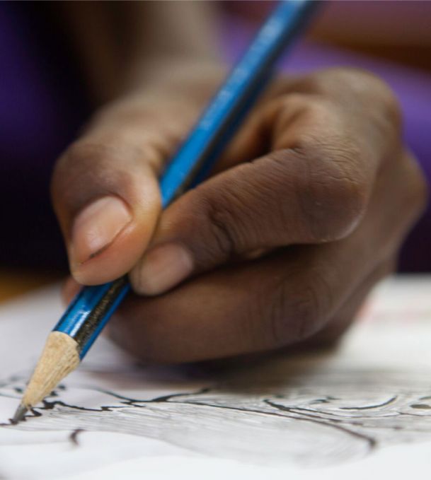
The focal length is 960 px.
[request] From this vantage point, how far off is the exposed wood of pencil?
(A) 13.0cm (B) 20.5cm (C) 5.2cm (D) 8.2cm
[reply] B
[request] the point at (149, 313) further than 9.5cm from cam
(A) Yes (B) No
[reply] A
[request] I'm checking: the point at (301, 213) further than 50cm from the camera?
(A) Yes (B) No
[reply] B
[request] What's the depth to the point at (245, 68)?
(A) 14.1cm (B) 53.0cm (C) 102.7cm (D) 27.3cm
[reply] D
